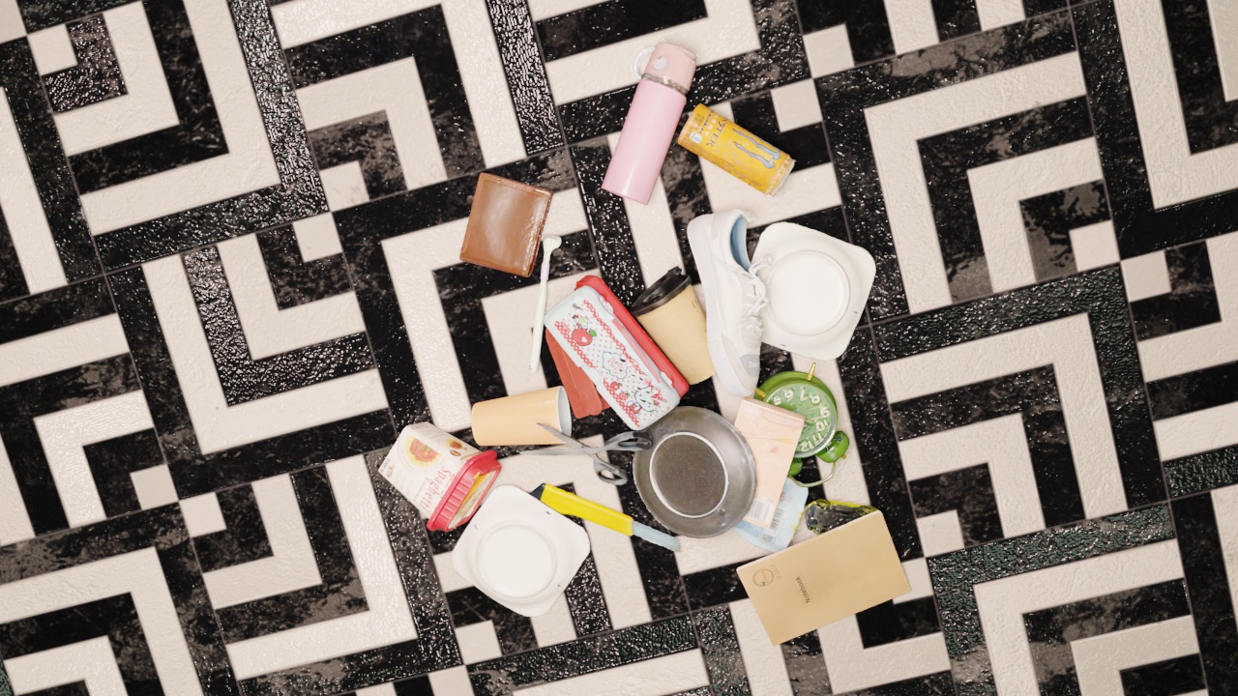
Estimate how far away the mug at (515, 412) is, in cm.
119.4
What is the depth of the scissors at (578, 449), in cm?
117.6
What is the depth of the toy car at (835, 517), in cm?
120.7
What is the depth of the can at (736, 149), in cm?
114.4
